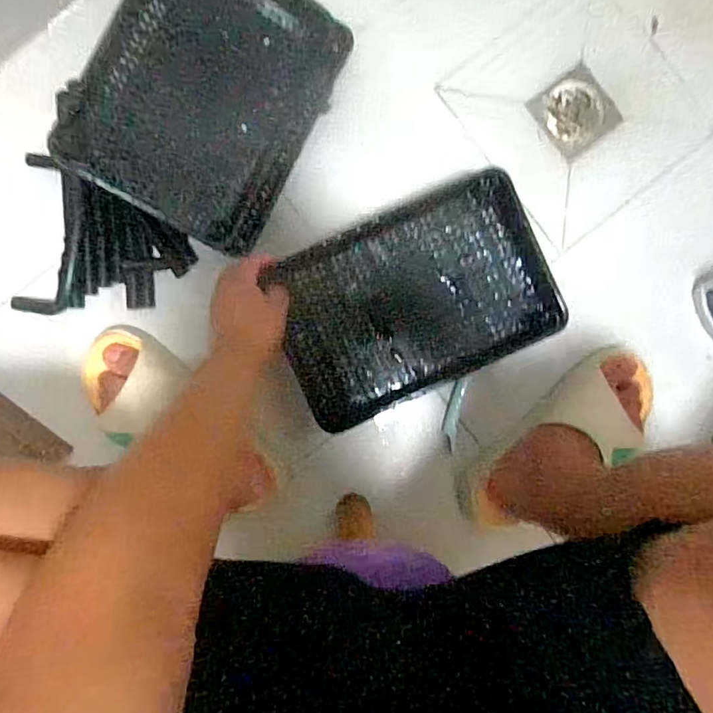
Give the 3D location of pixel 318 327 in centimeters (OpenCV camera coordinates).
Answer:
(-4.7, -3.7, 66.1)

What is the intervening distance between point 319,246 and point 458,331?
204 mm

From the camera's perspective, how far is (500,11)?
0.701 metres

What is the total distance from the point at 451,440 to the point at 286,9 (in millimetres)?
579

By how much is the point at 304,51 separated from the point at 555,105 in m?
0.344

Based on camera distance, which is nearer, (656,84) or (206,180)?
(206,180)

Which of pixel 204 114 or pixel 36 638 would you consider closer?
pixel 36 638

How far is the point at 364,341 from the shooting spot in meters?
0.669

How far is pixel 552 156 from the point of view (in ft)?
2.353

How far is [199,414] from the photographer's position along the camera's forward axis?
416 mm

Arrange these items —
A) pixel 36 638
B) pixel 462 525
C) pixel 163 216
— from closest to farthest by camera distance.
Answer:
pixel 36 638
pixel 163 216
pixel 462 525

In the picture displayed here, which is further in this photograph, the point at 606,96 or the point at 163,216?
the point at 606,96

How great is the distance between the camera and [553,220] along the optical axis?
730 mm

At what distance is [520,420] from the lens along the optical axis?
0.747 meters

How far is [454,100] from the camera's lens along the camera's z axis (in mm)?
725

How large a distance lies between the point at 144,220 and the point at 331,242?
23.5 cm

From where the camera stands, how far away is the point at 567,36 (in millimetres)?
710

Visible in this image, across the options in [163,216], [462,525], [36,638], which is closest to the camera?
[36,638]

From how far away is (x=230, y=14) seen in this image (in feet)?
2.030

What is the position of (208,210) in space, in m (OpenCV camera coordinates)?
(-0.180, -0.179, 0.642)

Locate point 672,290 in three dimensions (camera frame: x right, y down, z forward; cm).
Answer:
(45.9, -9.5, 76.3)

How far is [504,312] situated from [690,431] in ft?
1.182

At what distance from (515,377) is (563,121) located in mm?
356
